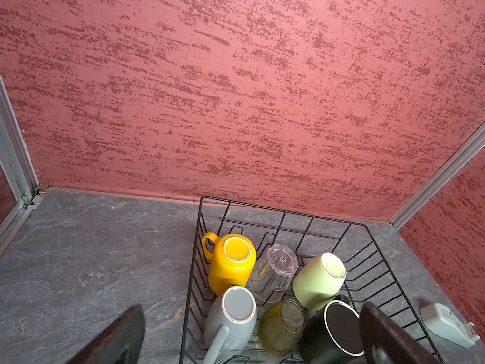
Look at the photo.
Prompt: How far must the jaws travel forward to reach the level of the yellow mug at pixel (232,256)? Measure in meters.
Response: 0.231 meters

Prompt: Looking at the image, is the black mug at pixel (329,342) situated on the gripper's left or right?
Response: Right

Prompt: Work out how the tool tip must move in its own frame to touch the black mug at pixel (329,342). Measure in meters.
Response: Right 0.123 meters / down 0.263 meters / forward 0.140 meters

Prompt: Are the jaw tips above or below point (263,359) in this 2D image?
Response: Above

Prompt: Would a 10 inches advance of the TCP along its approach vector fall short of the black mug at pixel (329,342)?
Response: No

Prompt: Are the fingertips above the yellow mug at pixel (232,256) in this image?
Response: No

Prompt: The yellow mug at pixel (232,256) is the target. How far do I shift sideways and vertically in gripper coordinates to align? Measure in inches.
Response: Left 1.3 inches / down 7.1 inches

